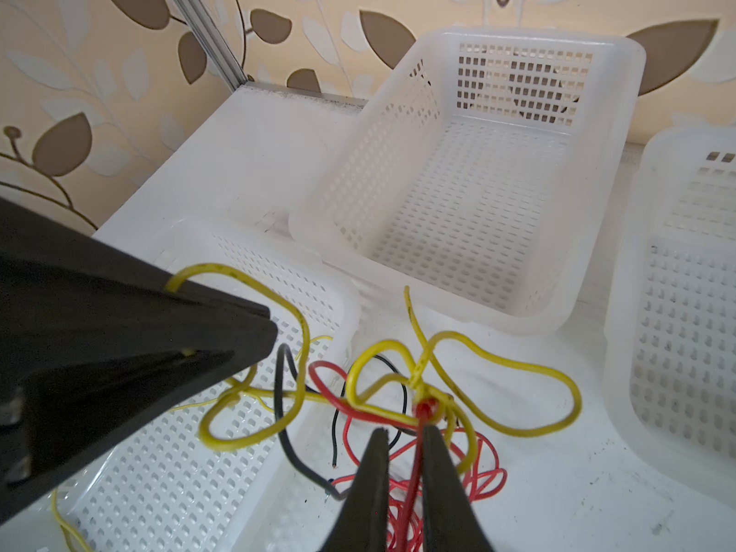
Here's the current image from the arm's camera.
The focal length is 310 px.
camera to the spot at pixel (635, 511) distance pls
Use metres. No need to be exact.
0.22 m
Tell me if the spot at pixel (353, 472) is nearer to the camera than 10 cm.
No
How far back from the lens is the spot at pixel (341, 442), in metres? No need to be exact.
0.31 m
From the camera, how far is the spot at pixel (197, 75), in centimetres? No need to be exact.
69 cm
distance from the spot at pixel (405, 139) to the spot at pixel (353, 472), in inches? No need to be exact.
14 in
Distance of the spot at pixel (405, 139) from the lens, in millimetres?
409 mm
